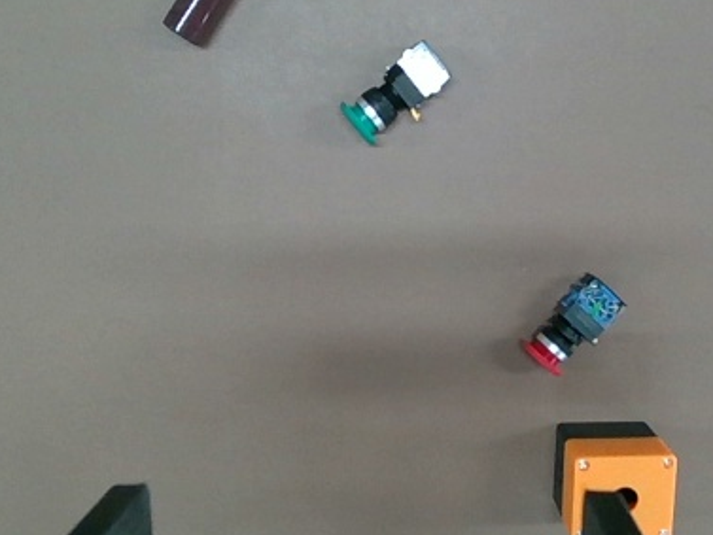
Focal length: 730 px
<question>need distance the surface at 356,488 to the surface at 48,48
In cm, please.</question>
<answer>41.4</answer>
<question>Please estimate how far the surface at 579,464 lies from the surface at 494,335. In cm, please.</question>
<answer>11.5</answer>
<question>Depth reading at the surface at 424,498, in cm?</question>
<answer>60.8</answer>
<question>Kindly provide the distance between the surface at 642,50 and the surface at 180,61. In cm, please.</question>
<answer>34.3</answer>
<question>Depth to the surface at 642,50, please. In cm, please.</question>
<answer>52.6</answer>
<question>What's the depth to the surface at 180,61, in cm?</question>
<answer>54.6</answer>
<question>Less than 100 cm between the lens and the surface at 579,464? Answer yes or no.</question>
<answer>yes</answer>
